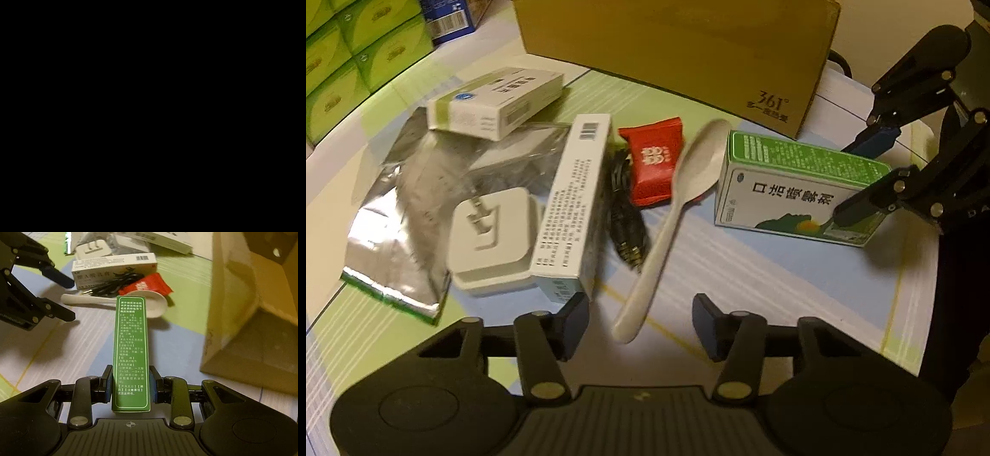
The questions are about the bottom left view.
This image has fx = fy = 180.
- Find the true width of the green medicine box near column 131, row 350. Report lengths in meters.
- 0.027 m.
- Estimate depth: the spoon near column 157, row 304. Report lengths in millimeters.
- 211 mm.
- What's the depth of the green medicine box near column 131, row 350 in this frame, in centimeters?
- 13.7 cm.
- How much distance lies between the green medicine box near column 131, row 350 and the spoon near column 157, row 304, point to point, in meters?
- 0.093 m.
